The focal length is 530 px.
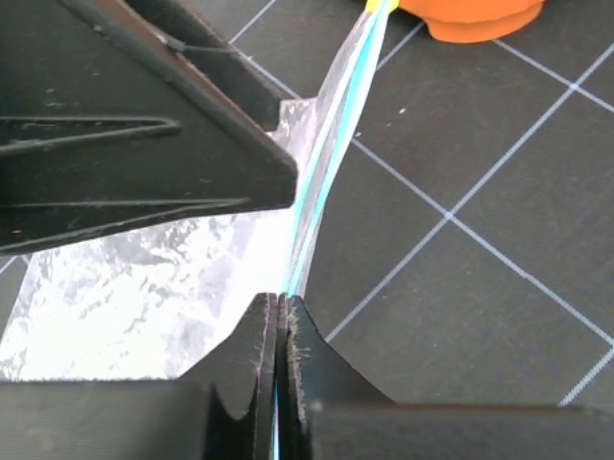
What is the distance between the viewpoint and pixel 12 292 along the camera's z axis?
362 mm

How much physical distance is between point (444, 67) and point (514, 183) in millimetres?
90

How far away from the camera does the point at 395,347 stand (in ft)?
0.948

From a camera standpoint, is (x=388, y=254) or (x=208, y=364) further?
(x=388, y=254)

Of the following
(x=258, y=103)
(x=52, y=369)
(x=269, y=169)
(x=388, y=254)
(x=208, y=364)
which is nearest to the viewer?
(x=208, y=364)

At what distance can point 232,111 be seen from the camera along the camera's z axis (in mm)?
117

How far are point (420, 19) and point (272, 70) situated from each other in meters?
0.105

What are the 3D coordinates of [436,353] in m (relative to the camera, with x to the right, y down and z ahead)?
(0.070, 0.067, 0.283)

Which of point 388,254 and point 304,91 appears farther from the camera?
point 304,91

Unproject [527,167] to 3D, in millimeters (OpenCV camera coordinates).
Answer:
(126, -36, 306)

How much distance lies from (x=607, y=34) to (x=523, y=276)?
0.523 ft

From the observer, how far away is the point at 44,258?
0.358 meters

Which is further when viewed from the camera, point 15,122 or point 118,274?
point 118,274

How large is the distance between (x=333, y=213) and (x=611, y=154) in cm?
15.9

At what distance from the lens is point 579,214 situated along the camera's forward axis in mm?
290

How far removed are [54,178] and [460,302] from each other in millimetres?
229

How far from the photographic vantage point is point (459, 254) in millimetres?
298

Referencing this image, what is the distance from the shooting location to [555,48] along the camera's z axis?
32.6cm

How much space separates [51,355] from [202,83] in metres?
0.289

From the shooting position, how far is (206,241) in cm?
33.1

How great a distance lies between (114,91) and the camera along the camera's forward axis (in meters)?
0.107

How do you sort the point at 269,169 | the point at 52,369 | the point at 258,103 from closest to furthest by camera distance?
the point at 269,169
the point at 258,103
the point at 52,369

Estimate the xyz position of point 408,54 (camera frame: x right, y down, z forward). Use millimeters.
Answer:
(66, -115, 350)
